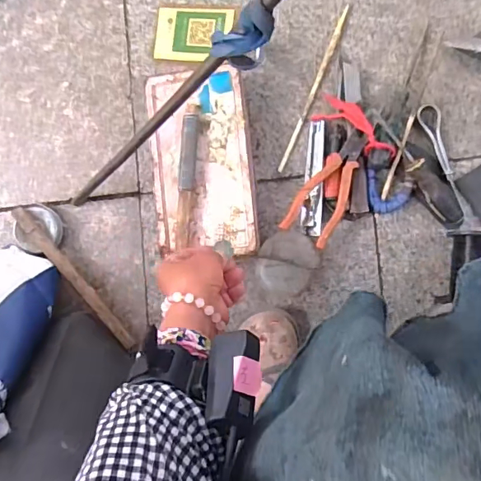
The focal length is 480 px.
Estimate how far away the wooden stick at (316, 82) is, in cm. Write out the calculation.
Edges: (350, 4), (280, 173)
Actual span ≈ 22.6 cm
Span in the image = √((350 - 280)² + (173 - 4)²) = 183 px
Distance from the camera = focal length × actual span / span in the image = 480 × 22.6 / 183 = 59.3 cm
